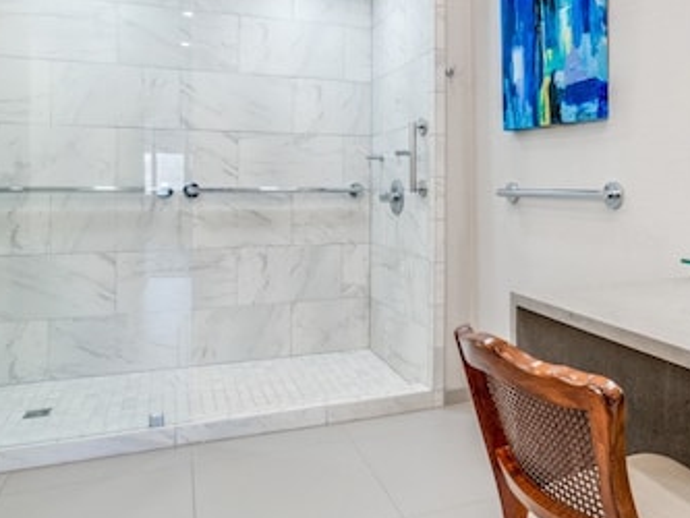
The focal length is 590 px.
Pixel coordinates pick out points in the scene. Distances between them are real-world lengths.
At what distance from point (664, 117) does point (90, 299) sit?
113 inches

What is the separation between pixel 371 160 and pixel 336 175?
238 mm

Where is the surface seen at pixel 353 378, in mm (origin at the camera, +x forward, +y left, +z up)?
(3232, -63, -610)

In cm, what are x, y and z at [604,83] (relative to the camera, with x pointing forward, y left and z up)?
(177, -83, 56)

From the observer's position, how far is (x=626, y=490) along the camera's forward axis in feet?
2.42

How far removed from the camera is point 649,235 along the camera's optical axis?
5.46ft

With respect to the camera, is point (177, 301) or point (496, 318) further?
point (177, 301)

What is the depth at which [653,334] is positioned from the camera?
0.98 metres

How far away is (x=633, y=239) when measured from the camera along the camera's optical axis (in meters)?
1.74

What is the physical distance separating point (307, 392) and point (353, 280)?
3.13 ft

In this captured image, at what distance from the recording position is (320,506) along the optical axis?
205cm

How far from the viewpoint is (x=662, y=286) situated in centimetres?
142

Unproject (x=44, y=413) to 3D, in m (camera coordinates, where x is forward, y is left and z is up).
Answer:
(2.83, 1.26, -0.64)

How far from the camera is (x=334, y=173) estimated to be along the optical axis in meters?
3.71

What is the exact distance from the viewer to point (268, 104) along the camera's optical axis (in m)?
3.55

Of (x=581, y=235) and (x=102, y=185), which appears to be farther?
(x=102, y=185)

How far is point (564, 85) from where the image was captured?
1948mm

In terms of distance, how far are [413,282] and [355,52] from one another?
1538 millimetres

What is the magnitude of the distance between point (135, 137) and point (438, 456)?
84.5 inches

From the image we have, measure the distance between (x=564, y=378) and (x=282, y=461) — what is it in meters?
1.83

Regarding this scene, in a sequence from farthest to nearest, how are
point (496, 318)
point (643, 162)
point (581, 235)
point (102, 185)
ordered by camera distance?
point (102, 185) → point (496, 318) → point (581, 235) → point (643, 162)

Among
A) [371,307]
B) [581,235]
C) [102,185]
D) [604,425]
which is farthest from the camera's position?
[371,307]

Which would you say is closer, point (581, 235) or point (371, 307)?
point (581, 235)
